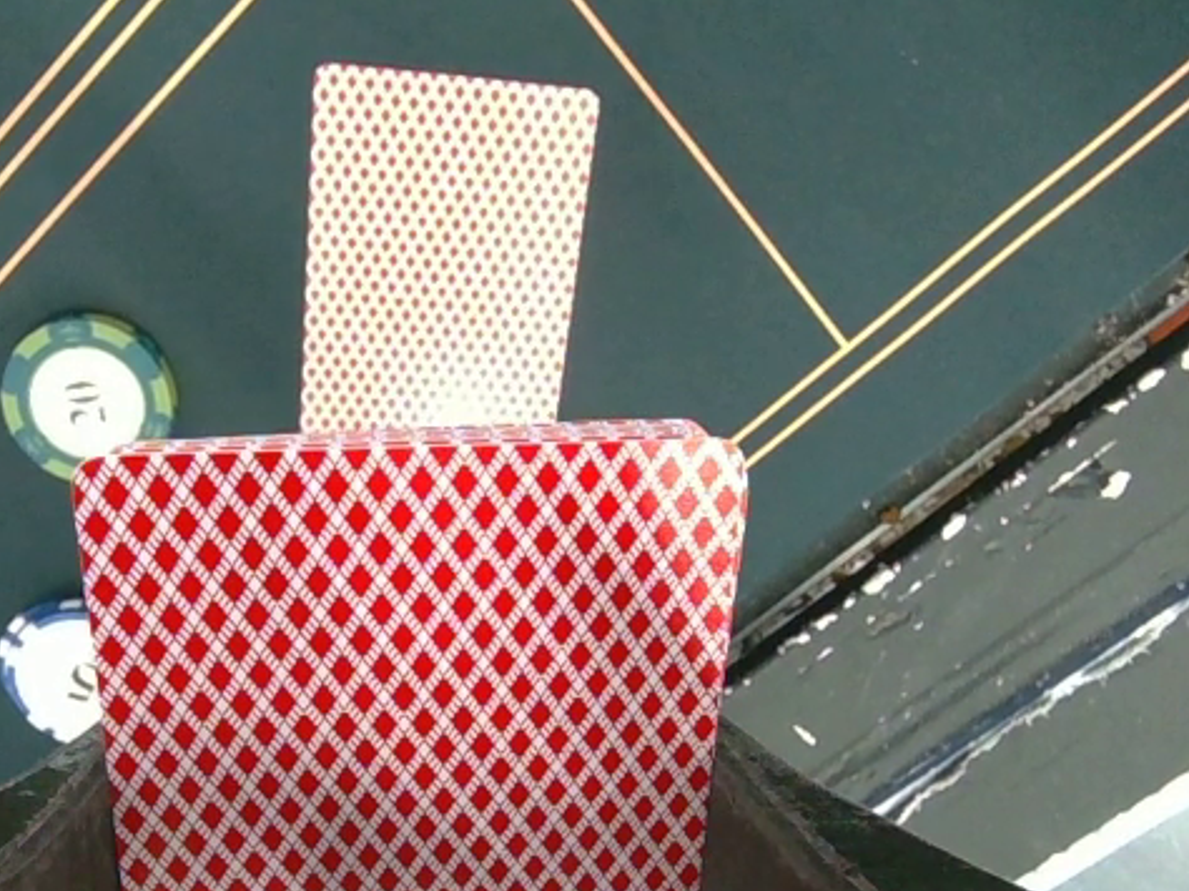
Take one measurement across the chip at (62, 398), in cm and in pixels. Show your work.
Real size ≈ 4.0 cm
Opposite edges: (9, 423), (159, 354)
Size in pixels = √((159 − 9)² + (423 − 354)²) = 165 px
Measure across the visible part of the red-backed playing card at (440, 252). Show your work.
Real size ≈ 6.2 cm
Opposite edges: (309, 247), (575, 259)
Size in pixels = √((575 − 309)² + (259 − 247)²) = 266 px
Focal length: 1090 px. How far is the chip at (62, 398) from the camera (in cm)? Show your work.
Depth = focal length × real size / size in pixels = 1090 × 4.0 / 165 = 26.4 cm
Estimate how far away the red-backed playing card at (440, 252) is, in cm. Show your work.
Depth = focal length × real size / size in pixels = 1090 × 6.2 / 266 = 25.4 cm
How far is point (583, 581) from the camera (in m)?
0.105
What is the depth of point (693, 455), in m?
0.102
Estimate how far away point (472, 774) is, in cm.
11.0
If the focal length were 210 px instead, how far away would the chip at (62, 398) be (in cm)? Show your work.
Depth = focal length × real size / size in pixels = 210 × 4.0 / 165 = 5.1 cm
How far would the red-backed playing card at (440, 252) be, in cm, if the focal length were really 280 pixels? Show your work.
Depth = focal length × real size / size in pixels = 280 × 6.2 / 266 = 6.5 cm
